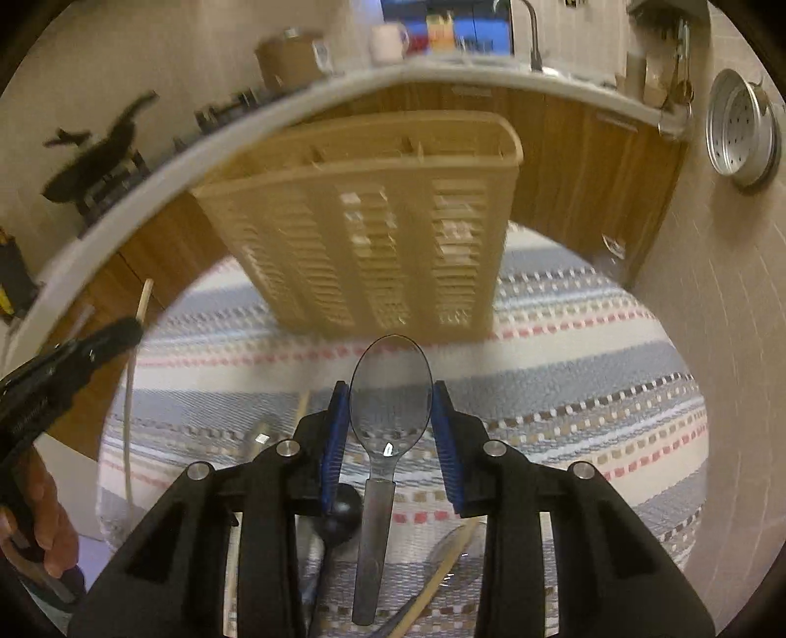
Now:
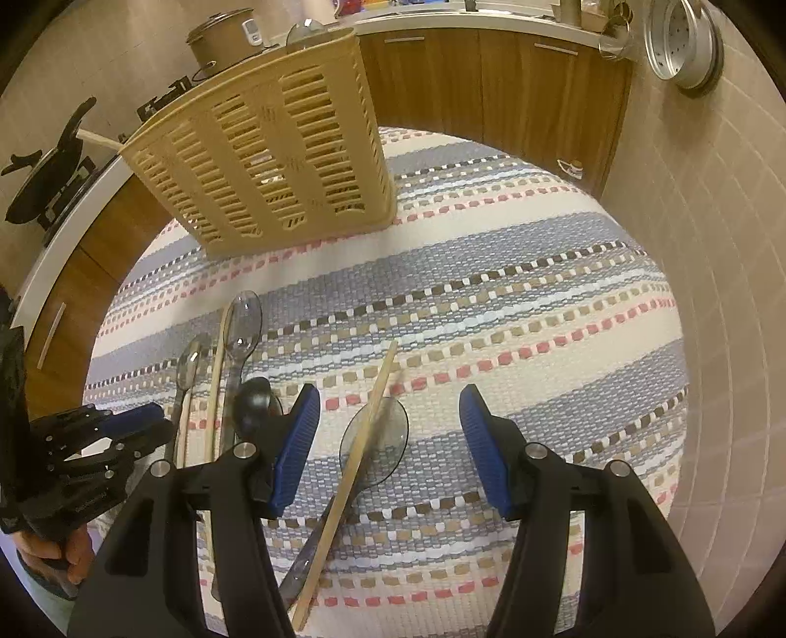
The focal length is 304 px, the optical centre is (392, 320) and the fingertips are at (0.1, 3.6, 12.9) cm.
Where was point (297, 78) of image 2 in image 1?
[453, 187]
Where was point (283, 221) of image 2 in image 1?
[380, 319]
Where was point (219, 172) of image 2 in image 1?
[324, 257]
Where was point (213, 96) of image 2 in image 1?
[345, 177]
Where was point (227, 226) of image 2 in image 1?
[314, 307]
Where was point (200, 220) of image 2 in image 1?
[283, 293]
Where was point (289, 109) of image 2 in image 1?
[433, 217]
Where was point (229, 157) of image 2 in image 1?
[342, 246]
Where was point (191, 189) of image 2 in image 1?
[282, 261]
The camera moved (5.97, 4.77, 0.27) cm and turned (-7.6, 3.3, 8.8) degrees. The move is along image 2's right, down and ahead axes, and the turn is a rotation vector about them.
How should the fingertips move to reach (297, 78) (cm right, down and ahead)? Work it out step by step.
In image 1: (453, 187)
Lens distortion: too large to triangulate
Estimated depth ≈ 11.3 cm
Right of the camera ≈ -4.8 cm
Down from the camera ≈ -12.4 cm
From the fingertips = (right, down, depth) − fingertips = (-4.8, -12.4, 11.3) − (0.1, 3.6, 12.9) = (-4.9, -16.0, -1.6) cm
Between the fingers? no
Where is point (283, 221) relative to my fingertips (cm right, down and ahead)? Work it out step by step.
In image 1: (380, 319)
Lens distortion: too large to triangulate
Estimated depth ≈ 21.1 cm
Right of the camera ≈ -8.3 cm
Down from the camera ≈ -7.5 cm
From the fingertips = (right, down, depth) − fingertips = (-8.3, -7.5, 21.1) − (0.1, 3.6, 12.9) = (-8.4, -11.1, 8.2) cm
Between the fingers? no
